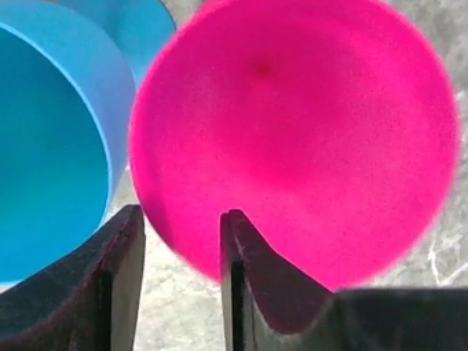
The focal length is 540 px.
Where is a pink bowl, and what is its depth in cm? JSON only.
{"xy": [298, 106], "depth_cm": 17.1}
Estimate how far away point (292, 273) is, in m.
0.10
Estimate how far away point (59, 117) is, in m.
0.23
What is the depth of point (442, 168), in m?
0.15
